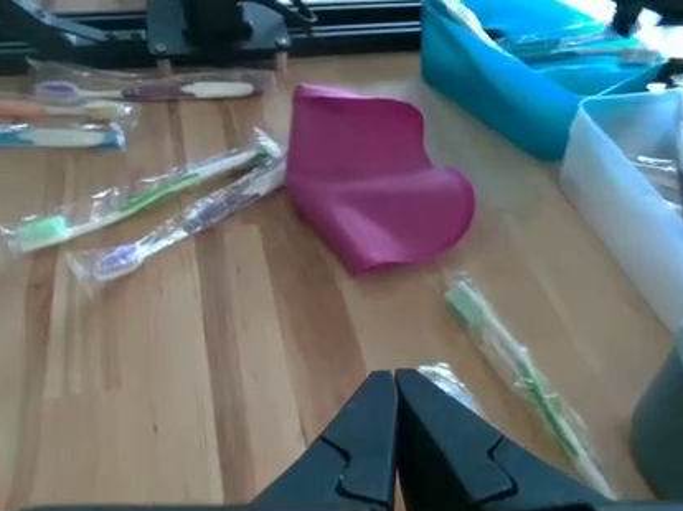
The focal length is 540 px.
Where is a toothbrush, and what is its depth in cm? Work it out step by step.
Position in the image: (507, 353)
Edges: (451, 285), (604, 476)
Apparent span = sqrt((604 - 451)**2 + (476 - 285)**2) = 245 px
Actual span ~ 13.8 cm
Distance from the camera = focal length * actual span / apparent span = 540 * 13.8 / 245 = 30.4 cm
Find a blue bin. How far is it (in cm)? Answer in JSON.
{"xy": [522, 98], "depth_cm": 42.5}
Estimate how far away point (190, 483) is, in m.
0.260
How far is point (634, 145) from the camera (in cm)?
41.5
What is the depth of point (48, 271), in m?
0.334
